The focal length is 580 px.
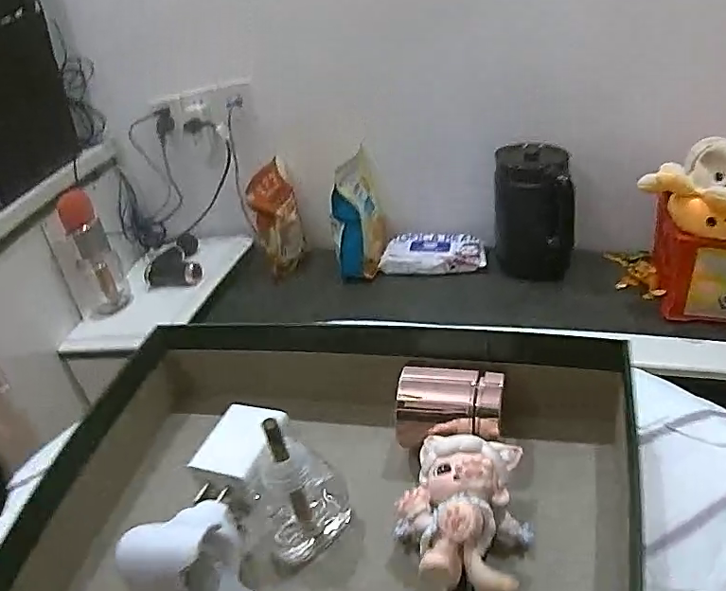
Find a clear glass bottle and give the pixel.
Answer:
[308,502]

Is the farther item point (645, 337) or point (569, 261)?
point (569, 261)

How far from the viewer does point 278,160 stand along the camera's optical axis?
1.184 metres

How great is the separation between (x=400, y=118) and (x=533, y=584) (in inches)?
38.39

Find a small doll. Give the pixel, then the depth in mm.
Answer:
(464, 502), 199 mm

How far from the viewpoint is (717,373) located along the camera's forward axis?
0.756 meters

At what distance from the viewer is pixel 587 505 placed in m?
0.251

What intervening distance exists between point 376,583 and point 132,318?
967 mm

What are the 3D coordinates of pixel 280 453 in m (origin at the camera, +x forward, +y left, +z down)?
(0.235, 0.035, 0.064)

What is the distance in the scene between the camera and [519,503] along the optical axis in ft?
0.850

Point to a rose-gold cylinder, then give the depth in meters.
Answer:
[450,393], 0.273 meters

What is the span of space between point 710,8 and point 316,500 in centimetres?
102.4

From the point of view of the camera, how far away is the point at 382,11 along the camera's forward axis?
3.218 ft

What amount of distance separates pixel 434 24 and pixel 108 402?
0.897 meters

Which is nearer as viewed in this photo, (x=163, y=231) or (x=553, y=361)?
(x=553, y=361)

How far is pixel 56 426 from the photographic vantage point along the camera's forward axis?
3.466 ft

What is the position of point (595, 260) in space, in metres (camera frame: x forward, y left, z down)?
(1.060, -0.439, -0.080)

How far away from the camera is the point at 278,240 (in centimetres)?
115.1

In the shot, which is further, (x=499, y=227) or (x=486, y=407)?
(x=499, y=227)

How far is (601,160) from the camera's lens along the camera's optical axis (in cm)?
101.1
